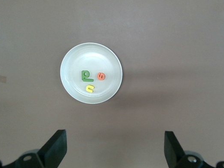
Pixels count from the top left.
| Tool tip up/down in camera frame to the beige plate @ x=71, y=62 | up |
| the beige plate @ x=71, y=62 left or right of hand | left |
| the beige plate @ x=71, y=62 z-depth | 54.2 centimetres |
